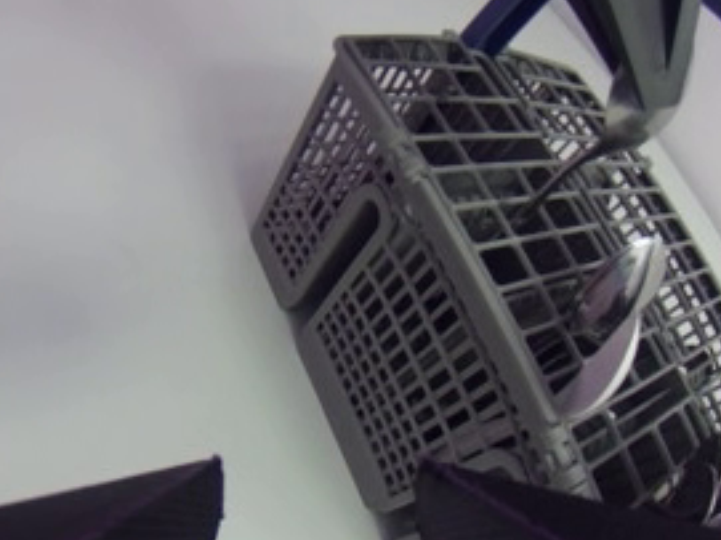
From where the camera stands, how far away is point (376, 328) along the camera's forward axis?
0.723 ft

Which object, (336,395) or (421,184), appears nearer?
(421,184)

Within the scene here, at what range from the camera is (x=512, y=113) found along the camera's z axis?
0.225 m

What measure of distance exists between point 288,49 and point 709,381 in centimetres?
32.6

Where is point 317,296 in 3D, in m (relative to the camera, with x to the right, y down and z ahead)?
(-0.018, 0.011, 0.258)

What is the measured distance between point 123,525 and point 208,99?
0.297 meters

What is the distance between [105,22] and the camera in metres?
0.335

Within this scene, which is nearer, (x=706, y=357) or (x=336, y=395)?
(x=706, y=357)

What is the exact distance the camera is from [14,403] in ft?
0.660

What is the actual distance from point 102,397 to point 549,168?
0.629 feet

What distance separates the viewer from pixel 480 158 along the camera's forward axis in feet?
0.677

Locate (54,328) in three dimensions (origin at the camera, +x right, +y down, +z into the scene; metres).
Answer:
(-0.125, 0.022, 0.225)

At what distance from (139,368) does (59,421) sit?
4.0 centimetres

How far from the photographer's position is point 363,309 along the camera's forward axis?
0.737 ft

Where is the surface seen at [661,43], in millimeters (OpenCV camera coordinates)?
(71, -54, 123)

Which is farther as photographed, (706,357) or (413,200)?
(706,357)

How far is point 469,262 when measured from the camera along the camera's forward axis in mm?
171

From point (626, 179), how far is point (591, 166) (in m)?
0.028

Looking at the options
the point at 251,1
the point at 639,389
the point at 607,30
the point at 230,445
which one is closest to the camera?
the point at 607,30

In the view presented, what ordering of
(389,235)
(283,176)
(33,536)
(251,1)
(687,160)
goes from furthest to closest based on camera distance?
(687,160), (251,1), (283,176), (389,235), (33,536)

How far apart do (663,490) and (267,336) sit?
178mm

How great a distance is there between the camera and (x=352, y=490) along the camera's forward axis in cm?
24.4

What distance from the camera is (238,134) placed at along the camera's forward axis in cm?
32.8
